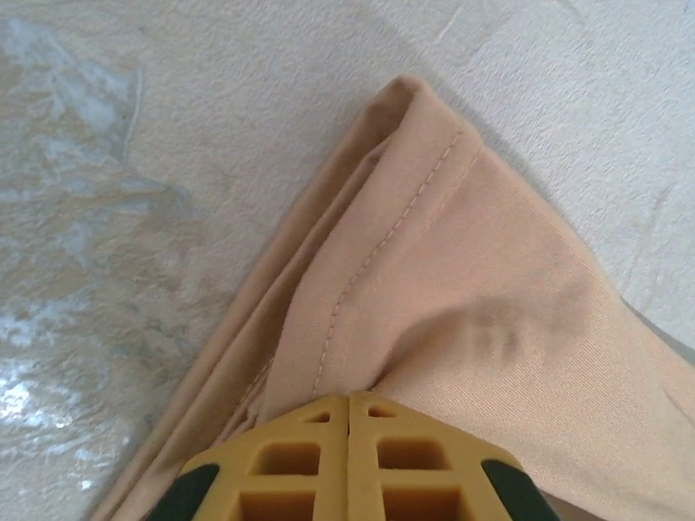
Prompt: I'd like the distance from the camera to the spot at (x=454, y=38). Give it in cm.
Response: 9.6 centimetres.

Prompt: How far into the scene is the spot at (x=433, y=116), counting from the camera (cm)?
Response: 9.1 centimetres or so.

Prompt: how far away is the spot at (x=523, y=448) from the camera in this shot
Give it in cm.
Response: It's 12.9 centimetres away.

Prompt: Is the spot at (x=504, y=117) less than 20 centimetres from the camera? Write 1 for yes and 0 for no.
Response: 1

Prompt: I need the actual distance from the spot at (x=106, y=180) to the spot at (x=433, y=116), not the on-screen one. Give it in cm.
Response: That's roughly 6.7 centimetres.

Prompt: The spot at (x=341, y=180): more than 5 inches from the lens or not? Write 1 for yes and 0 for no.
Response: 0

